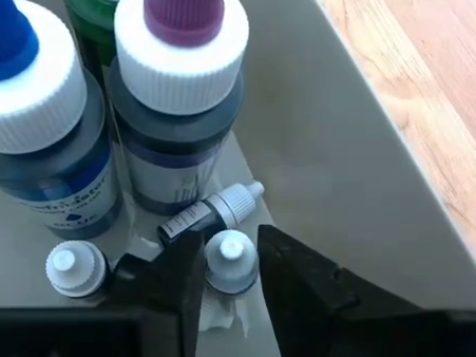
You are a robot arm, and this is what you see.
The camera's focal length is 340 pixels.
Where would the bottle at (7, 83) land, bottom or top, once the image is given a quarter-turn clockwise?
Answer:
top
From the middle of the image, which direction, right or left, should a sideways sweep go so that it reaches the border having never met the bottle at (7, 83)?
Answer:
right
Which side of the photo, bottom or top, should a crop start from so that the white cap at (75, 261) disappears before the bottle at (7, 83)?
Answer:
bottom
